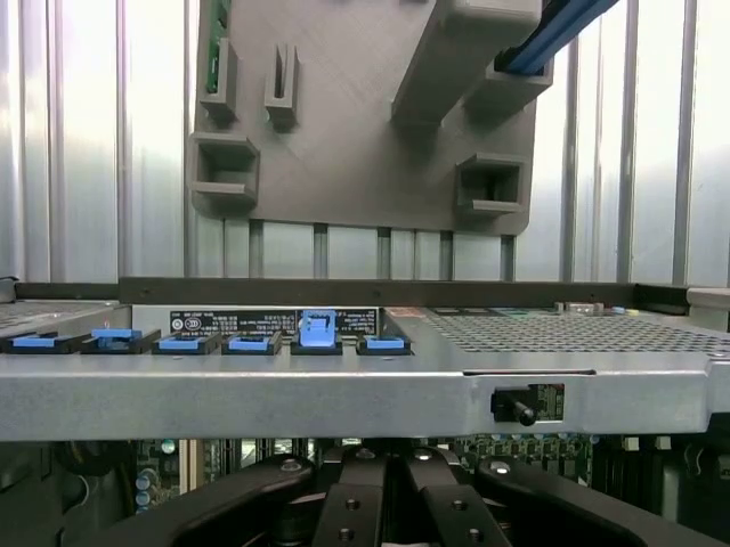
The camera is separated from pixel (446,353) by 14.1 cm.
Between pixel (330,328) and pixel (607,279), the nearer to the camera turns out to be pixel (330,328).
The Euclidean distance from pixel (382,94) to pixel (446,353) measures 19.2 cm.
